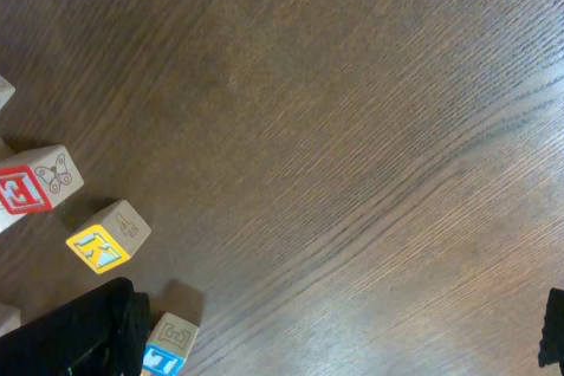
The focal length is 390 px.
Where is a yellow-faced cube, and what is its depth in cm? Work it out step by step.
Location: (108, 240)
Opposite edges: (92, 218), (129, 258)
Span in the image = √((129 - 92)² + (258 - 218)²) = 54 px
Actual span ≈ 3.3 cm
Depth = focal length · actual span / span in the image = 390 · 3.3 / 54 = 23.8 cm
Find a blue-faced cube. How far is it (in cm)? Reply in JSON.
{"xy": [173, 335], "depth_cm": 28.8}
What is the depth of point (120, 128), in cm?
23.5
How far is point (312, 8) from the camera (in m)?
0.200
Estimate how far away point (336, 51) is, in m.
0.209
